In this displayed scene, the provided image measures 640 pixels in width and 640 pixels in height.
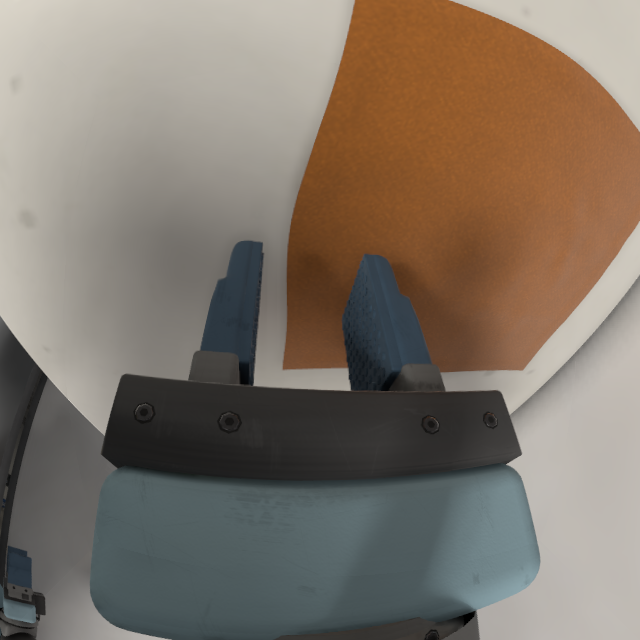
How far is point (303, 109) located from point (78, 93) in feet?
0.32

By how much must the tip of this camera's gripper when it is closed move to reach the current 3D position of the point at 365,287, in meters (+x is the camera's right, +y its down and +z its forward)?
(0.022, 0.003, -0.015)

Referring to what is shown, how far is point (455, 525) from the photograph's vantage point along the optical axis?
5.2 cm

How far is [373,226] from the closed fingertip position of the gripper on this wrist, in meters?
0.05

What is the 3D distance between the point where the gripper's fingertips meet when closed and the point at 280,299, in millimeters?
61

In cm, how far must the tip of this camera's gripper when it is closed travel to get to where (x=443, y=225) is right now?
8.2

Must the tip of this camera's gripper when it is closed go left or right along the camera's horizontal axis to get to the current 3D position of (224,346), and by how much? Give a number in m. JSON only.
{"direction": "left", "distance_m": 0.019}

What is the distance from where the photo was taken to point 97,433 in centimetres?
65.4

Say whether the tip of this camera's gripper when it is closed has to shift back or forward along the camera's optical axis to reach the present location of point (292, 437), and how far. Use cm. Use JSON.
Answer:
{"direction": "back", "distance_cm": 7.0}

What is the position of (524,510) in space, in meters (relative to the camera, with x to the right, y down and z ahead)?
(0.046, 0.043, 0.055)

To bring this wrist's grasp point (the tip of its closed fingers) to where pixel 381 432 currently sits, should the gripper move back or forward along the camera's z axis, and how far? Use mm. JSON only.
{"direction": "back", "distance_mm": 66}

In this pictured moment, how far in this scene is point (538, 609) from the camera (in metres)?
0.24

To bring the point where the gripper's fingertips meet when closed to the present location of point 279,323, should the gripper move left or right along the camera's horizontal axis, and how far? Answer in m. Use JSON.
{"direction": "left", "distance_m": 0.020}

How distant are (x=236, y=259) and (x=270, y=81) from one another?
7.1 centimetres

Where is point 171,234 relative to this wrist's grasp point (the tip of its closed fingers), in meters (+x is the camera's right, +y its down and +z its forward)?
(-0.069, -0.028, 0.017)

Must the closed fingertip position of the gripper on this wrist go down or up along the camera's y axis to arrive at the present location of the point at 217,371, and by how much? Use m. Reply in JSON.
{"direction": "down", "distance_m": 0.026}

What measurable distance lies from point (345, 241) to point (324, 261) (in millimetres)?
16

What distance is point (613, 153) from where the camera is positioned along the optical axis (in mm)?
116

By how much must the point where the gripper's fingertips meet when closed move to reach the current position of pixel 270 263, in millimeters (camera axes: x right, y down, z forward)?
(-21, -15, 38)

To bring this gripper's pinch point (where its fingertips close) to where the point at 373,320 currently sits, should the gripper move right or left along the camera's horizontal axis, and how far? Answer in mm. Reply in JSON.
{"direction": "right", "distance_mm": 23}
